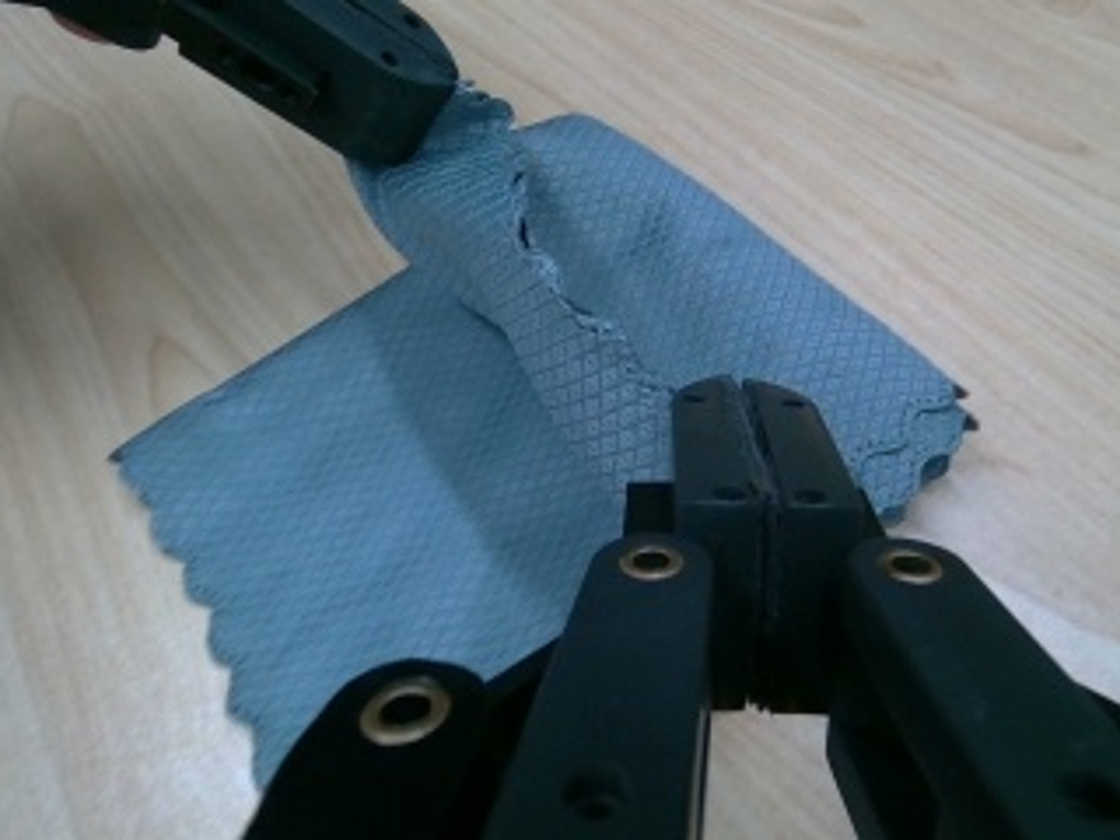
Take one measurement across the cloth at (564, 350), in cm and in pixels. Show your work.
Real size ≈ 14.6 cm
Edge pixels: (152, 526), (787, 256)
Apparent size = √((787 - 152)² + (526 - 256)²) = 690 px
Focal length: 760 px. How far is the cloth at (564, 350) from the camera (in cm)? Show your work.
Depth = focal length × real size / apparent size = 760 × 14.6 / 690 = 16.1 cm
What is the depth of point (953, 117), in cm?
21.9
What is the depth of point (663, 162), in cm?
18.7
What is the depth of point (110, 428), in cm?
17.0
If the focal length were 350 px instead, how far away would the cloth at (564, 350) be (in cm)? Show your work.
Depth = focal length × real size / apparent size = 350 × 14.6 / 690 = 7.4 cm
